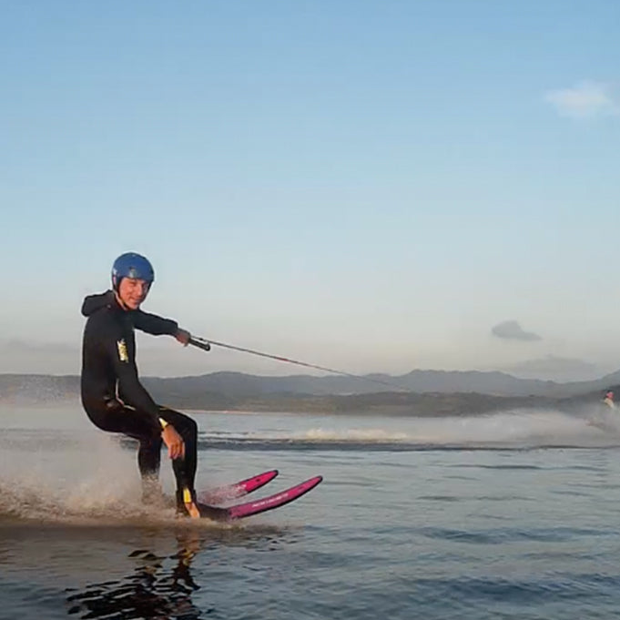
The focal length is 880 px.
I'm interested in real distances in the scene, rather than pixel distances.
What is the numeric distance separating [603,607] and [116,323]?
6.44 m

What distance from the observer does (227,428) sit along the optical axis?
4121 cm

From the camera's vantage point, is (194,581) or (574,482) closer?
(194,581)

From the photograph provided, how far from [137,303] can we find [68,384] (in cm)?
1282

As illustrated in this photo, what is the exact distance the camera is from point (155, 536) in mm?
9572

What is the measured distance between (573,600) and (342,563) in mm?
2253

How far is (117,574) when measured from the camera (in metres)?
7.33

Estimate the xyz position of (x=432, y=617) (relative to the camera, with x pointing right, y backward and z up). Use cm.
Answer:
(88, -622, -222)

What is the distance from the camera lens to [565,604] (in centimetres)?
682

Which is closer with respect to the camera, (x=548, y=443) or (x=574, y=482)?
(x=574, y=482)

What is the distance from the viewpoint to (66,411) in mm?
50373

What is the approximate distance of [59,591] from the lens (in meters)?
6.61

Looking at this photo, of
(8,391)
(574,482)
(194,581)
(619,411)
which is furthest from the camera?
(619,411)

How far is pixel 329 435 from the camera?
115 feet

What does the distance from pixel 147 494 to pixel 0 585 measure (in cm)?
453

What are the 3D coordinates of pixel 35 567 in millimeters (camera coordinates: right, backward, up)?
(-2412, -7527, -2268)

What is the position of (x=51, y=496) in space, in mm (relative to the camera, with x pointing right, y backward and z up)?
(-3417, -11357, -2467)

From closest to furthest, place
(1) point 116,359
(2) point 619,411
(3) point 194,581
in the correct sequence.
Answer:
(3) point 194,581, (1) point 116,359, (2) point 619,411

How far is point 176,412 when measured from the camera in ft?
35.5

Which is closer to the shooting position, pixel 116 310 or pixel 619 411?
pixel 116 310

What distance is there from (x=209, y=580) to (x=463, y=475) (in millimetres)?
12674

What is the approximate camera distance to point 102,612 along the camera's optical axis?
5.98m

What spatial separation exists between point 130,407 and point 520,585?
17.1 feet
